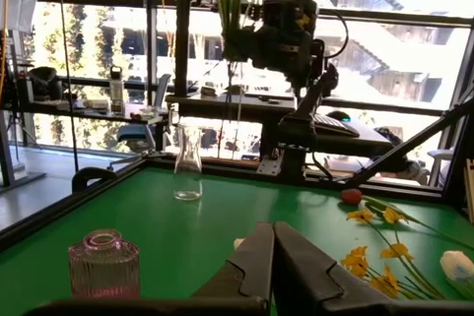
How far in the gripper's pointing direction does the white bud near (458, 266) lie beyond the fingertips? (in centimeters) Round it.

26

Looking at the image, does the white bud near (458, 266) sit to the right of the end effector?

yes

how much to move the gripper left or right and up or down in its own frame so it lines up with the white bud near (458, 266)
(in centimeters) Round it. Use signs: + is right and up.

28, -20

